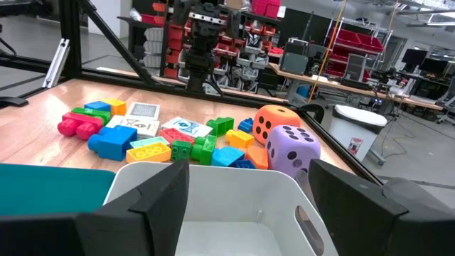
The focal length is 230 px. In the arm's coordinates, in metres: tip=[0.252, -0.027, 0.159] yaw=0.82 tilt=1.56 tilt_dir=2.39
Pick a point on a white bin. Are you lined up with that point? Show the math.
White bin: pixel (212, 206)
Where the gripper would land, going straight down: below the image
Gap right in the image: about -0.003 m
Gap up in the image: about 0.132 m
Image right, in the arm's axes = (cos(yaw), sin(yaw)) = (cos(0.82), sin(0.82)) = (0.682, 0.731)
Image up, in the arm's axes = (-sin(yaw), cos(yaw)) = (-0.731, 0.682)
Move = gap right * image right + gap up * image up = -0.003 * (0.682, 0.731) + 0.132 * (-0.731, 0.682) = (-0.099, 0.088) m
Goal = tip + move = (0.252, -0.027) + (-0.099, 0.088) = (0.153, 0.061) m
Distance to move = sqrt((-0.099)^2 + 0.088^2) = 0.132 m
Lined up (within 0.02 m)? 0.132 >= 0.02, so no
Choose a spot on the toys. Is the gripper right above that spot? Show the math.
Toys: pixel (178, 145)
Where the gripper would land, going straight down: below the image
Gap right in the image: about -0.071 m
Gap up in the image: about 0.249 m
Image right, in the arm's axes = (cos(yaw), sin(yaw)) = (cos(0.82), sin(0.82)) = (0.682, 0.731)
Image up, in the arm's axes = (-sin(yaw), cos(yaw)) = (-0.731, 0.682)
Move = gap right * image right + gap up * image up = -0.071 * (0.682, 0.731) + 0.249 * (-0.731, 0.682) = (-0.230, 0.118) m
Goal = tip + move = (0.252, -0.027) + (-0.230, 0.118) = (0.022, 0.091) m
Distance to move = sqrt((-0.230)^2 + 0.118^2) = 0.259 m
Lined up (within 0.02 m)? 0.259 >= 0.02, so no
